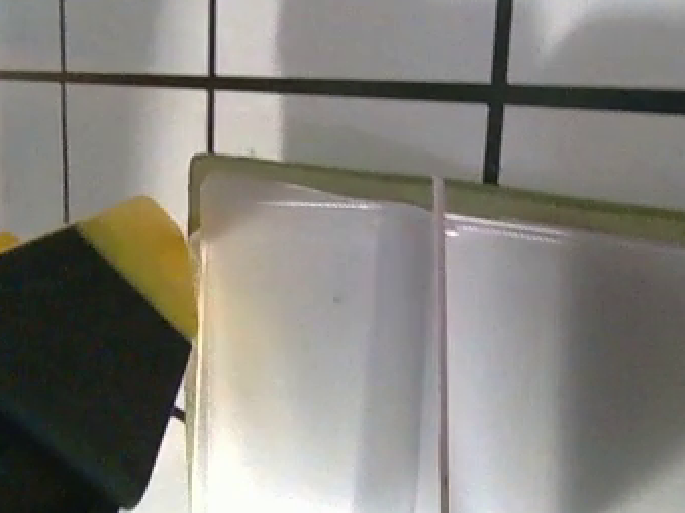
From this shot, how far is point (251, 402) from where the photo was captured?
8.64 inches

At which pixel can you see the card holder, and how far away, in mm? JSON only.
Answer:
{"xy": [649, 415], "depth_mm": 124}

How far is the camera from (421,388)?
0.548ft

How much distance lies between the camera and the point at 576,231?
135 millimetres

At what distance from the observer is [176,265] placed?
18.7 centimetres

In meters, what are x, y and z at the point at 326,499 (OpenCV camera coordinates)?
(-0.004, 0.060, 0.196)

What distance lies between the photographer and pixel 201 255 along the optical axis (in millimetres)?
232

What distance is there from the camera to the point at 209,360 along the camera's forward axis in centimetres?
23.5

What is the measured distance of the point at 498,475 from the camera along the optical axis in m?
0.150

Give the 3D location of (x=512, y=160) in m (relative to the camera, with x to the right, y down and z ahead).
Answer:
(0.031, -0.018, 0.145)

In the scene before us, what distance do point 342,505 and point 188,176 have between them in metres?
0.103

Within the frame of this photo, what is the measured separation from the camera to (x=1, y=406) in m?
0.152

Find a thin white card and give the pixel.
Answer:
[443, 372]

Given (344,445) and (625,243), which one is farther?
(344,445)

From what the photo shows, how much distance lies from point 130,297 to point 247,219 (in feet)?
0.168

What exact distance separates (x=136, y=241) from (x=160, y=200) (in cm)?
7.5

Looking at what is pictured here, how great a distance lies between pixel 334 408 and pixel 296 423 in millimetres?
17

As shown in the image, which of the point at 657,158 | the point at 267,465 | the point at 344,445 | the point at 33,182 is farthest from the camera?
the point at 33,182

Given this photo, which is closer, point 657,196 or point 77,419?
point 657,196
